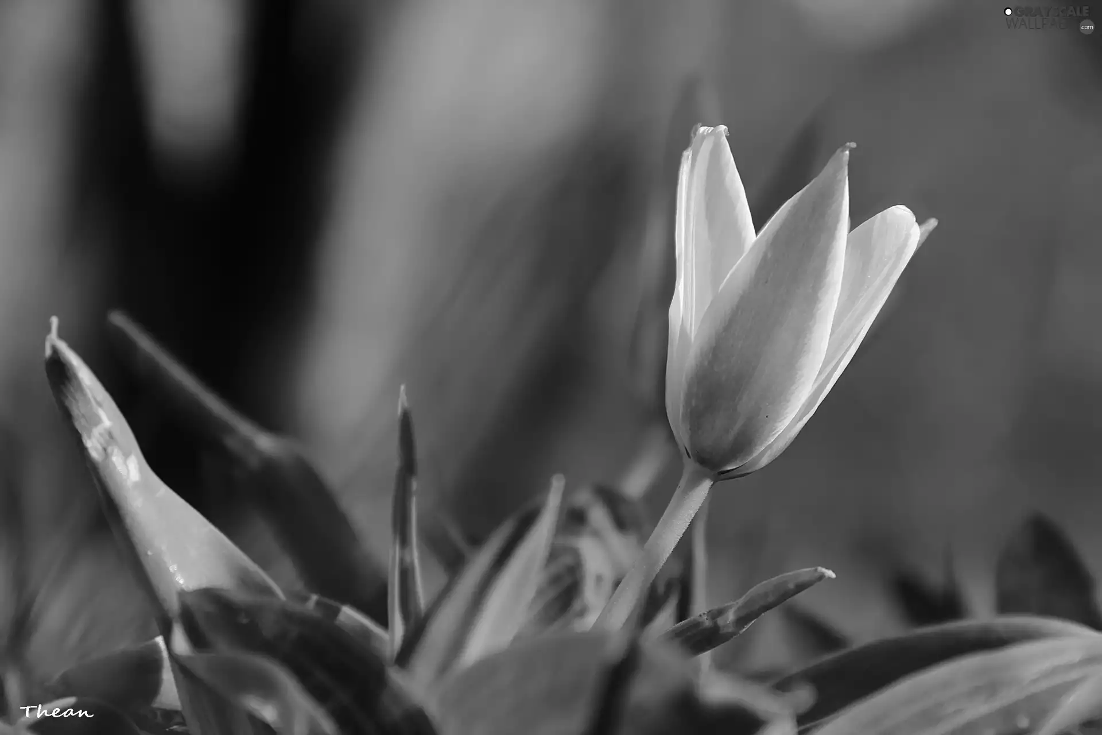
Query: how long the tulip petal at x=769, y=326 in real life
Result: 0.052m
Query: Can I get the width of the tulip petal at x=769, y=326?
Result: 0.019m
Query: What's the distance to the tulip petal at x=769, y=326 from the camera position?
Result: 0.169m
